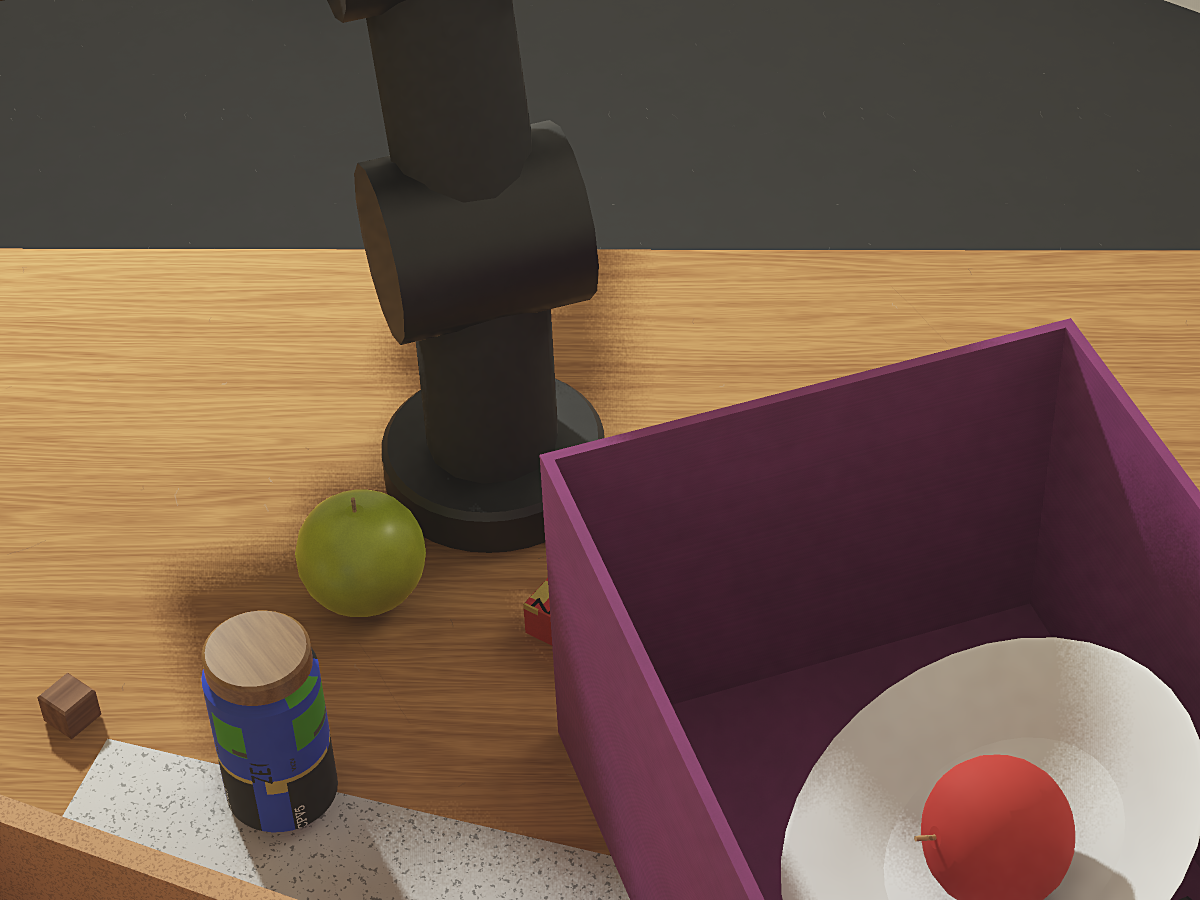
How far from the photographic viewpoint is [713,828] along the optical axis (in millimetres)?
1098

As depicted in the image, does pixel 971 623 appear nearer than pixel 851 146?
Yes

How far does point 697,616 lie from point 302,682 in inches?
8.94

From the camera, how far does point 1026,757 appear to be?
3.968 feet

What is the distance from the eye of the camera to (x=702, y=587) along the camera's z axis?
1370 millimetres

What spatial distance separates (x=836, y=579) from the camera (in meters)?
1.403

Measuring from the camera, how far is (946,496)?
138.7 cm

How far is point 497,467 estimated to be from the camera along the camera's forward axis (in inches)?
59.57

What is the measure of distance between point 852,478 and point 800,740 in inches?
6.34

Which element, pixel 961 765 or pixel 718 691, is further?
pixel 718 691

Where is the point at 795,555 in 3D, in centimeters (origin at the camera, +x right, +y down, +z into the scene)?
(10.9, 5.9, 137.8)

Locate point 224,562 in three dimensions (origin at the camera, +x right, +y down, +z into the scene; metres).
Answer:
(-0.231, 0.069, 1.528)

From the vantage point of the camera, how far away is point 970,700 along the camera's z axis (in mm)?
1238

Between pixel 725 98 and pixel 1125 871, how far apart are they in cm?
218.7

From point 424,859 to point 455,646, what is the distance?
15.7 cm

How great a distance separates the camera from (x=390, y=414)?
162.1 centimetres

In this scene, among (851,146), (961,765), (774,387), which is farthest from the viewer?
(851,146)

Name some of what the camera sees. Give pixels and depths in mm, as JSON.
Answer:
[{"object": "cube", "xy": [69, 705], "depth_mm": 1417}]
